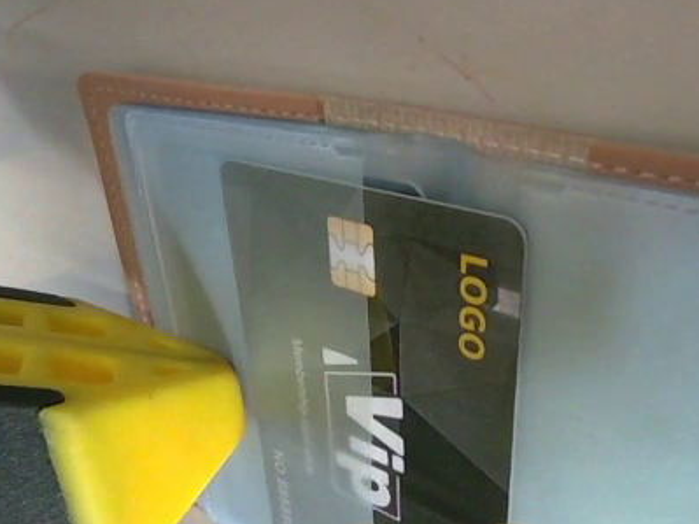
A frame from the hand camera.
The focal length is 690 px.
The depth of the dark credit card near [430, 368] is 100 mm.
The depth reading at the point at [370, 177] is 96 mm.
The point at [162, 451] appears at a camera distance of 114 mm.
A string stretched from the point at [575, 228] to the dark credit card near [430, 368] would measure 32 mm.
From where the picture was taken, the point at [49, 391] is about 103 mm away.
